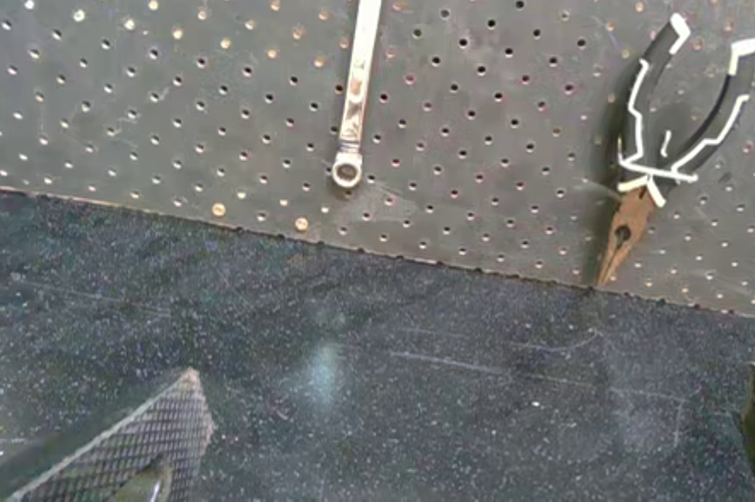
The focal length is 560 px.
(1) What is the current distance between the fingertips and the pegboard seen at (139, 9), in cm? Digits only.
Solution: 29.8
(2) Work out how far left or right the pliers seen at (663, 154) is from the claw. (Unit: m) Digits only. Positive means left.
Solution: -0.106
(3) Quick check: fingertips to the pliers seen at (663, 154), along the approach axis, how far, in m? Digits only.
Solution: 0.246
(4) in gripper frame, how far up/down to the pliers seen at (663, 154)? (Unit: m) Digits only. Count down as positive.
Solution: 0.052
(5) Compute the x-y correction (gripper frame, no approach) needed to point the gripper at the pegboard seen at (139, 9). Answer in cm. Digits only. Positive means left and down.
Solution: [18.9, -3.2]
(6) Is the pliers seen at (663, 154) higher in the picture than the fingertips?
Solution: yes
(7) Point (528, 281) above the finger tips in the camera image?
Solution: yes
